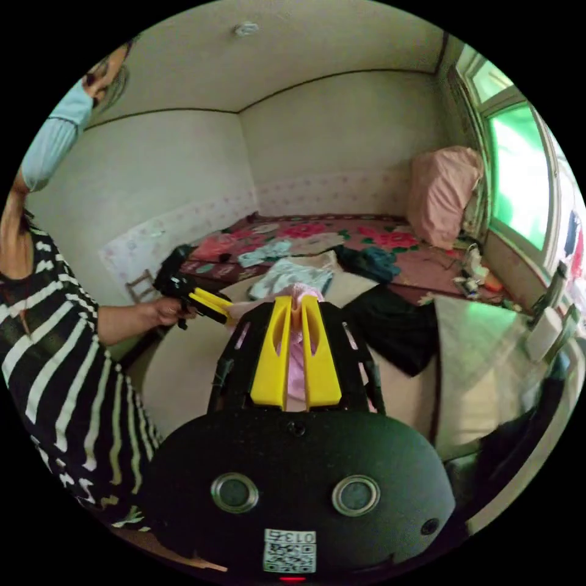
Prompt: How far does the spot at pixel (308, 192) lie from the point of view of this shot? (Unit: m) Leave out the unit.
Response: 2.032

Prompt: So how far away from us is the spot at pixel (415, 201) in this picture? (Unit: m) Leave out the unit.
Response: 1.068

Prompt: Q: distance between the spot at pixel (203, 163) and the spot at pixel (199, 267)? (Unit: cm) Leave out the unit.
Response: 155.5

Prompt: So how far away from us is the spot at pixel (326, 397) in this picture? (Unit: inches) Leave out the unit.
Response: 2.3

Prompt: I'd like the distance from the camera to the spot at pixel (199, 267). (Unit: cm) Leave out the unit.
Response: 126.0

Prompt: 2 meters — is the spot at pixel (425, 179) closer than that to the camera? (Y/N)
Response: Y

